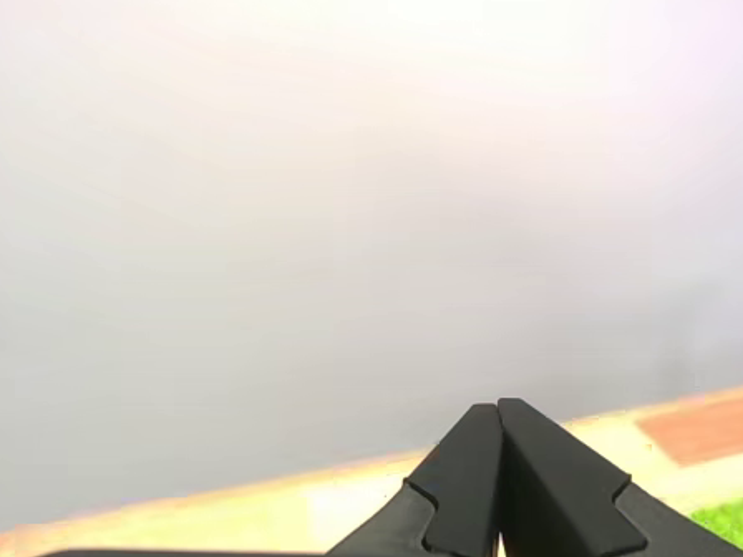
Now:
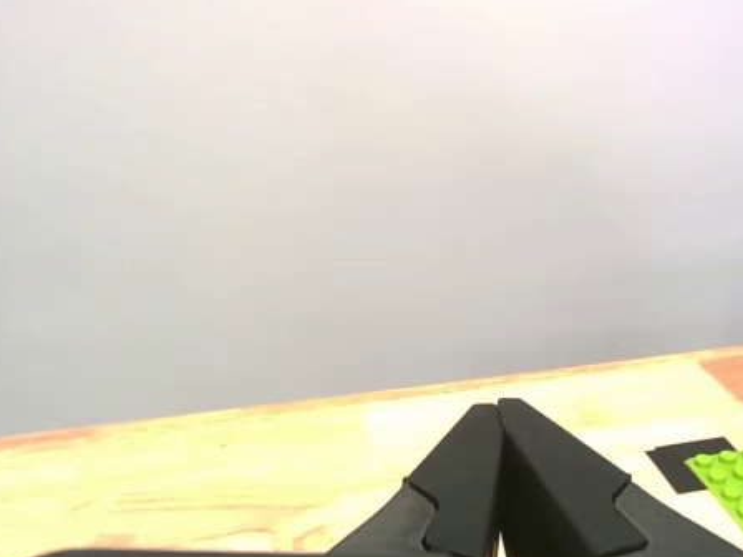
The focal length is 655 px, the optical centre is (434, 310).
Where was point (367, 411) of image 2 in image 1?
[306, 493]
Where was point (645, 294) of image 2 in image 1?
[581, 340]
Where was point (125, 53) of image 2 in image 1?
[45, 122]
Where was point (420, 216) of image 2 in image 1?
[356, 274]
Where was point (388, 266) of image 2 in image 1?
[326, 325]
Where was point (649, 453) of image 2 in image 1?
hidden
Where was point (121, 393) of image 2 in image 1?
[47, 471]
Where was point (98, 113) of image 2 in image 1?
[18, 183]
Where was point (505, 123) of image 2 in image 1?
[435, 181]
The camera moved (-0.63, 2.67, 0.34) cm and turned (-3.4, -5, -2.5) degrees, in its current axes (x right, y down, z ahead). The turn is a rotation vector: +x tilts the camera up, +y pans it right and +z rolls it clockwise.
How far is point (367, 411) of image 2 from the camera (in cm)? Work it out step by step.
In image 1: (306, 493)
Lens distortion: small
With the camera's turn undone = (306, 493) rotated by (3.4, 5, 2.5) degrees = (359, 445)
Disparity in y = 445 - 411 = 34 px
Pixels from centre = 445 - 310 = 135 px
Depth = (focal length * move down - pixels from centre * move ahead) / disparity = (655 * 2.67 - 135 * 0.34) / 34 = (1748.85 - 45.9) / 34 = 1702.95 / 34 = 50.1 cm
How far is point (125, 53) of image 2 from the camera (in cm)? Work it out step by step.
In image 1: (45, 122)
Lens distortion: small
With the camera's turn undone = (45, 122) rotated by (3.4, 5, 2.5) degrees = (121, 74)
Disparity in y = 74 - 53 = 21 px
Pixels from centre = 74 - 310 = -236 px
Depth = (focal length * move down - pixels from centre * move ahead) / disparity = (655 * 2.67 - (-236) * 0.34) / 21 = (1748.85 - (-80.24)) / 21 = 1829.09 / 21 = 87.1 cm
